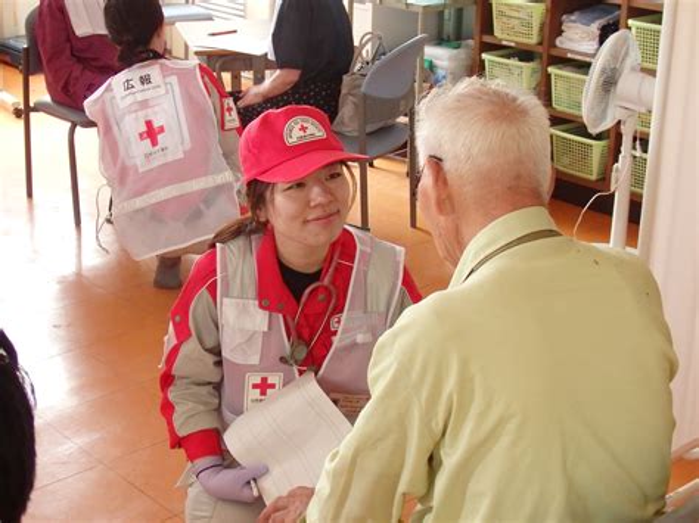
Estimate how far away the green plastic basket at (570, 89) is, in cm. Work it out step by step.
Endpoints: (574, 62), (574, 115)
Physical size ~ 23.5 cm
Size in the image = 115 - 62 = 53 px
Focal length ~ 1130 px
Depth = focal length * physical size / size in the image = 1130 * 23.5 / 53 = 501.0 cm
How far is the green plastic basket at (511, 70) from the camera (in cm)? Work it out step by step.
Endpoints: (481, 58), (540, 74)
Physical size ~ 28.2 cm
Size in the image = sqrt((540 - 481)**2 + (74 - 58)**2) = 61 px
Depth = focal length * physical size / size in the image = 1130 * 28.2 / 61 = 522.4 cm
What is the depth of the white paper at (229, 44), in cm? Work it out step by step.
Endpoints: (194, 41), (268, 48)
Physical size ~ 31.1 cm
Size in the image = sqrt((268 - 194)**2 + (48 - 41)**2) = 74 px
Depth = focal length * physical size / size in the image = 1130 * 31.1 / 74 = 474.9 cm
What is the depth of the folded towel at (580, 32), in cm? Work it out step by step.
Endpoints: (561, 29), (600, 31)
Physical size ~ 16.7 cm
Size in the image = sqrt((600 - 561)**2 + (31 - 29)**2) = 39 px
Depth = focal length * physical size / size in the image = 1130 * 16.7 / 39 = 483.9 cm
